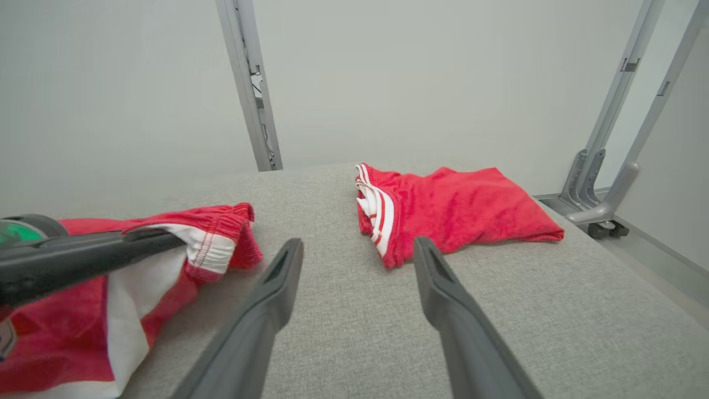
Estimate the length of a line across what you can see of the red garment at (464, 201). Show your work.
True span ≈ 19.8 cm
Endpoints: (359, 219), (524, 191)
Apparent span = √((524 − 359)² + (219 − 191)²) = 167 px
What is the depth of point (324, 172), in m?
0.44
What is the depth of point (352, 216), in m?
0.32
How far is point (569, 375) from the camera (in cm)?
17.3
